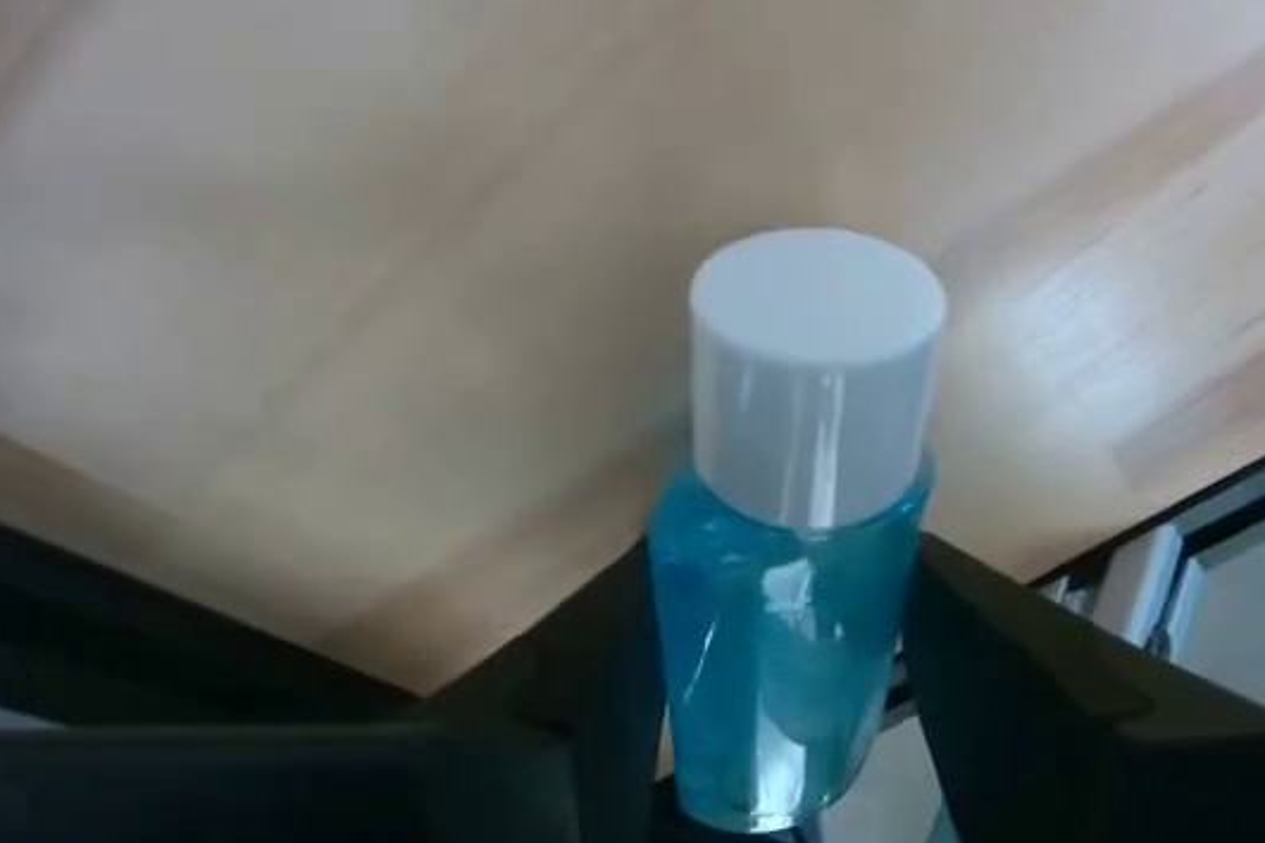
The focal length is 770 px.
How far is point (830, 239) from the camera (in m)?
0.073
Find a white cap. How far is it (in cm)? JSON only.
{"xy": [815, 301], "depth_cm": 6.9}
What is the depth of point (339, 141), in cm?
6.3
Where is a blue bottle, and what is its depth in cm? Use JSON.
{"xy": [784, 529], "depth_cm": 7.7}
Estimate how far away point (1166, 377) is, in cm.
9.0
